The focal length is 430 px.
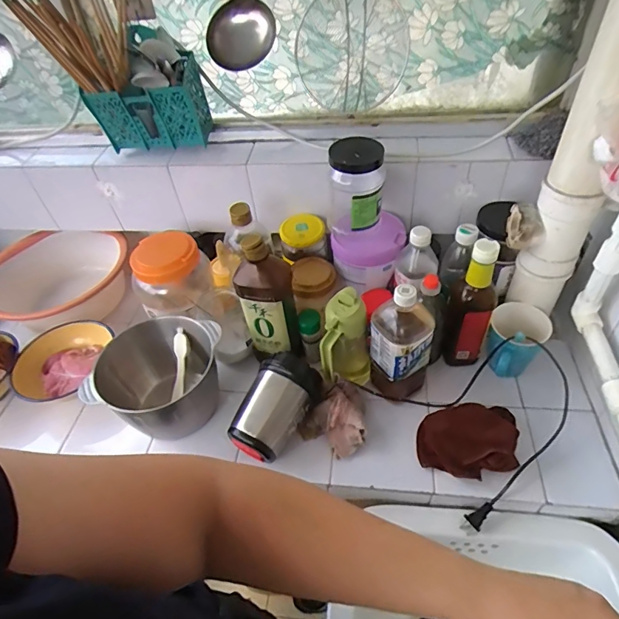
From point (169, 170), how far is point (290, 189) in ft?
0.781

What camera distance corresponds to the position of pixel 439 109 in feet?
2.469

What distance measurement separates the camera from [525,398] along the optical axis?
2.326 ft

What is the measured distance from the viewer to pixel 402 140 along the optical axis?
0.757m

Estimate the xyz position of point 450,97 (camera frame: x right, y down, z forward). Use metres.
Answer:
(0.241, -0.362, 0.735)

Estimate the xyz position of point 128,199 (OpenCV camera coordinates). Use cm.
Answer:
(-36.3, -22.2, 86.6)

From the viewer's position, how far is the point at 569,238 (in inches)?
24.24

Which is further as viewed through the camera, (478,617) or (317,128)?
(317,128)

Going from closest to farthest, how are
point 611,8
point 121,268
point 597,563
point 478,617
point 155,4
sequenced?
point 478,617
point 611,8
point 597,563
point 155,4
point 121,268

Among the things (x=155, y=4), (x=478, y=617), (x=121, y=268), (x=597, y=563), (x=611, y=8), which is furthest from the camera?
(x=121, y=268)

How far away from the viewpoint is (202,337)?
75.2 centimetres

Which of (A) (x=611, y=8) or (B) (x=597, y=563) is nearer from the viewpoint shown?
(A) (x=611, y=8)

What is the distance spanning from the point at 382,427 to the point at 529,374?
0.273m

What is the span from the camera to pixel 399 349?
609 millimetres

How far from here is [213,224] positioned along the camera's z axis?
96.3 cm

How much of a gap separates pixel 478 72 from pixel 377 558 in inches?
28.66

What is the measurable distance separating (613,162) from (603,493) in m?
0.445

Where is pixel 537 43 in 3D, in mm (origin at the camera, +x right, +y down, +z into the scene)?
(354, -413, 671)

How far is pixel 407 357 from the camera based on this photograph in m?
0.626

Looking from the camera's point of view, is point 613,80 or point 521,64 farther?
point 521,64

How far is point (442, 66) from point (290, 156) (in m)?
0.295

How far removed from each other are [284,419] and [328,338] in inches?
5.47

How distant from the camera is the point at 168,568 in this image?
0.930 ft
